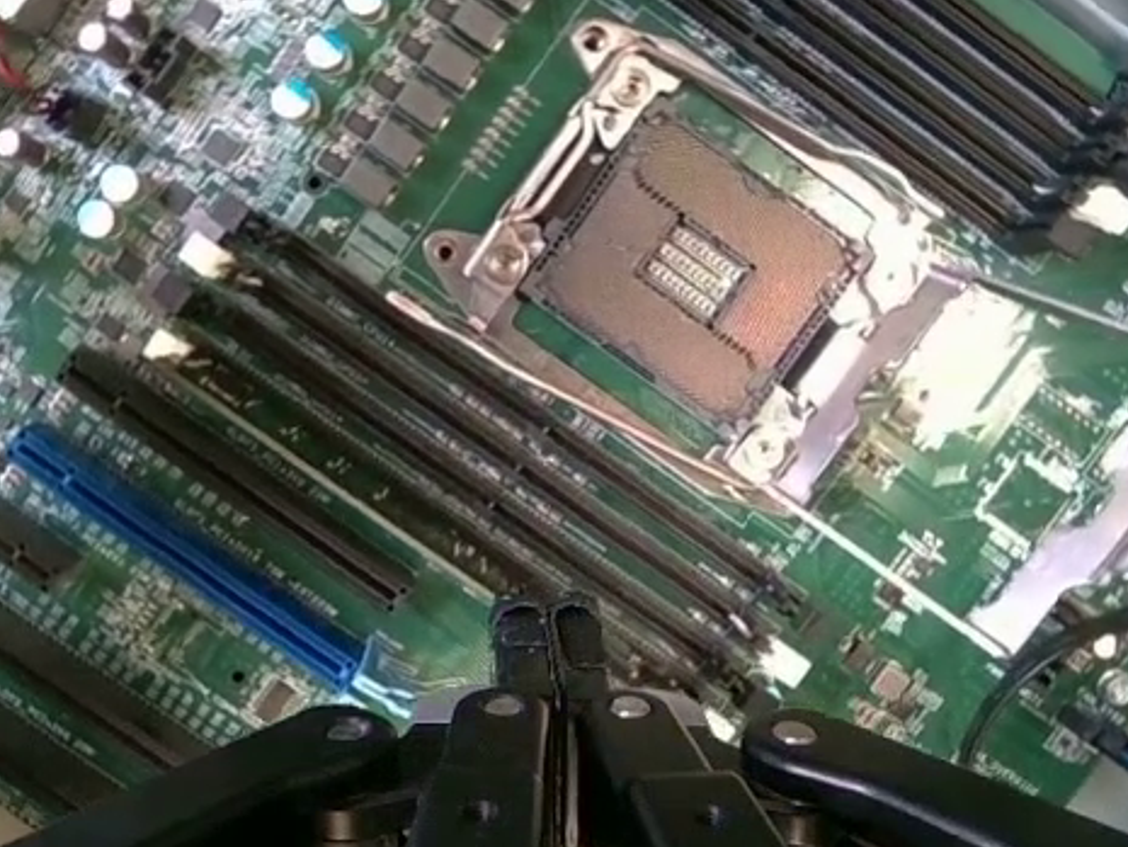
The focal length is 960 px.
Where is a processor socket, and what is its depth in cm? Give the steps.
Position in the image: (697, 265)
Edges: (587, 196), (804, 347)
Span in the image = sqrt((804 - 587)^2 + (347 - 196)^2) = 264 px
Actual span: about 5.8 cm
Distance from the camera = focal length * actual span / span in the image = 960 * 5.8 / 264 = 21.1 cm
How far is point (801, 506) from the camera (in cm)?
19.4
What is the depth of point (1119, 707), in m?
0.21
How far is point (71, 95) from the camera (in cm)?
19.5
